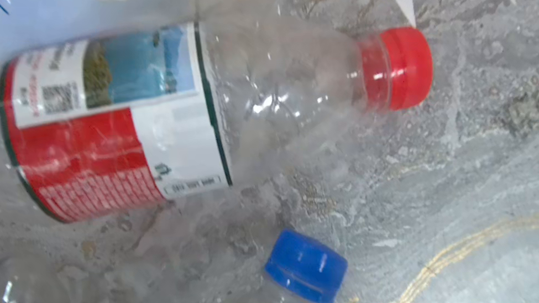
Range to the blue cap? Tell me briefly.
Depth: 0.137 metres.
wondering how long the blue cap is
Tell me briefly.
I'd guess 0.029 metres.
